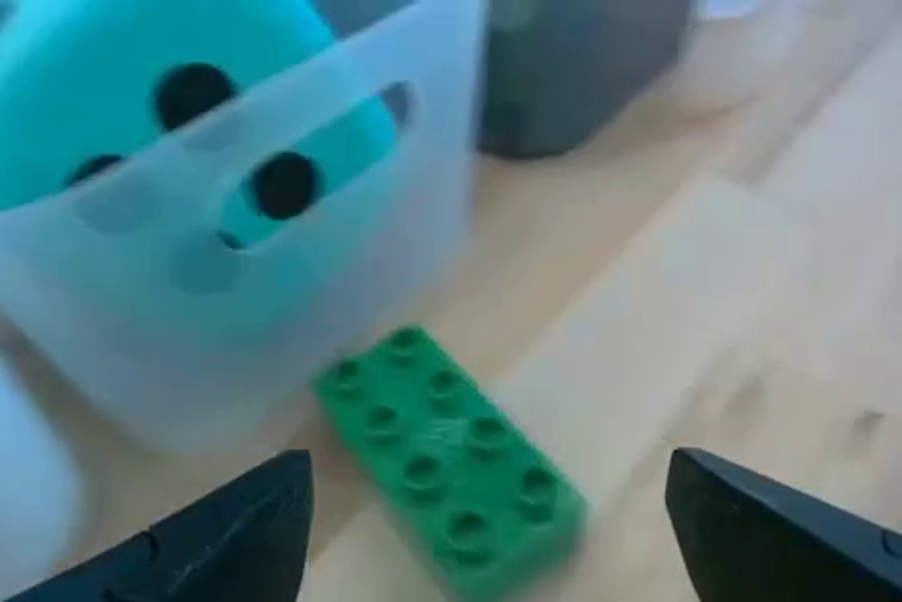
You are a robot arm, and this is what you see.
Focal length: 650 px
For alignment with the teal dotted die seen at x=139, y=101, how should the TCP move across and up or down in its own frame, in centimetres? left 6.7 cm, up 6.1 cm
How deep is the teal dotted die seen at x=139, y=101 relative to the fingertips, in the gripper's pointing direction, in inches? roughly 1.3 in
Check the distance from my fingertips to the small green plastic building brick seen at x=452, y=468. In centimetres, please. roughly 2.3 cm
